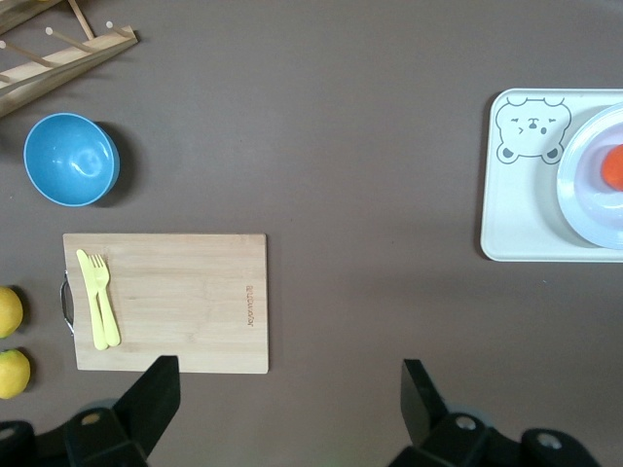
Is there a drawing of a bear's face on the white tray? Yes, there is.
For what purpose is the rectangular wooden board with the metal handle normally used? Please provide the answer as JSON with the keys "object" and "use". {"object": "wooden cutting board", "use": "providing a surface on which to cut food"}
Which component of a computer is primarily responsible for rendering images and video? The graphics processing unit (GPU)
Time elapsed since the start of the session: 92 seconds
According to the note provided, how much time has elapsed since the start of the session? 92 seconds
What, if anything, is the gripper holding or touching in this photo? Nothing
which one is more distant the spot at (x=356, y=439) or the spot at (x=408, y=78) the spot at (x=356, y=439)
Estimate depth: the spot at (x=578, y=187). No need to be exact. 59 centimetres
does the camera sit more than 100 centimetres from the plate @ (x=594, y=175)
Write 1 for yes and 0 for no. 0
Work out how far the spot at (x=578, y=187) is from the plate @ (x=594, y=175). No need to be exact. 3 centimetres
